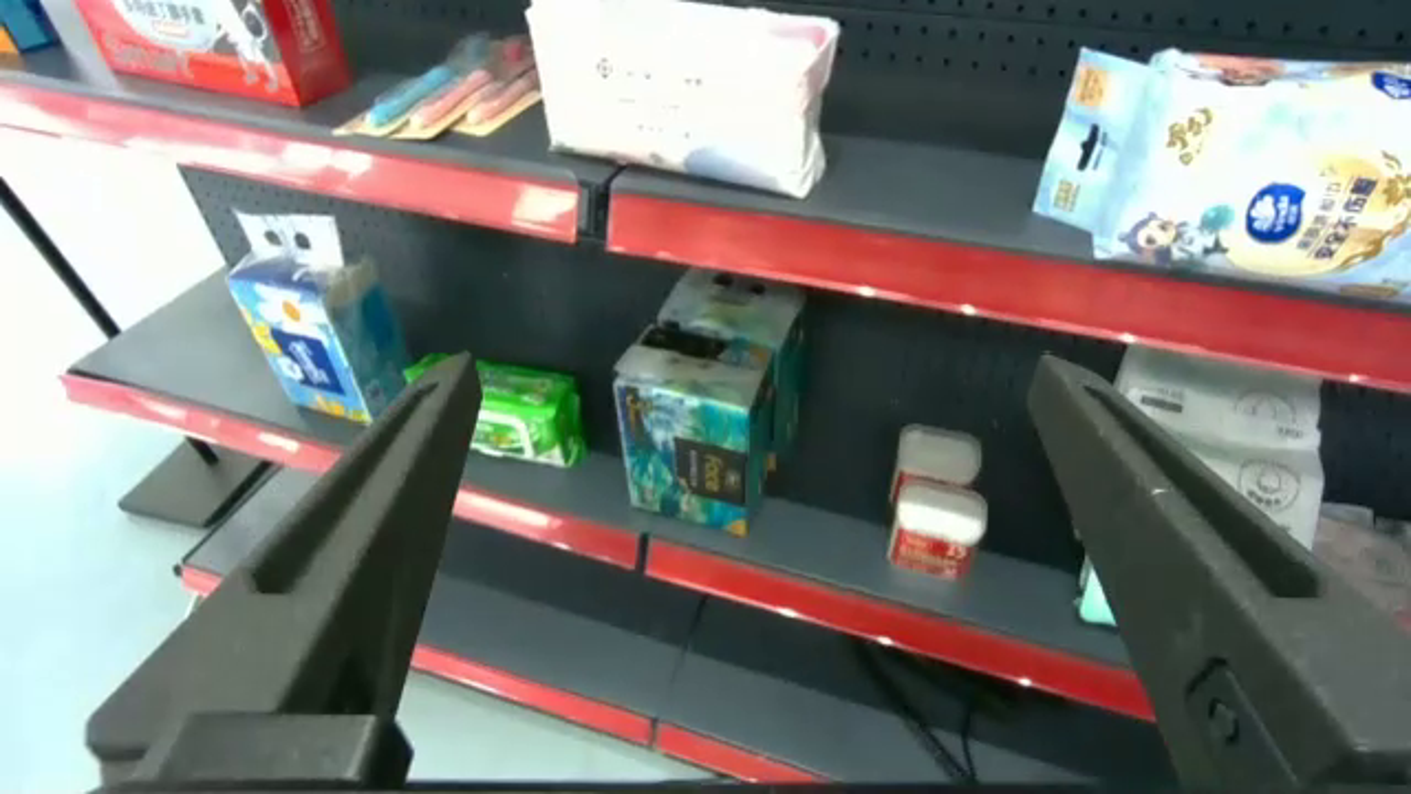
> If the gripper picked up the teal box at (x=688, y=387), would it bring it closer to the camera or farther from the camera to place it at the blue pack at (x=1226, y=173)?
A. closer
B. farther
A. closer
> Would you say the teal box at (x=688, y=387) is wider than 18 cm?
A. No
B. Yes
A. No
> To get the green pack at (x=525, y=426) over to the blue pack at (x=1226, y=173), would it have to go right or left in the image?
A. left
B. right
B. right
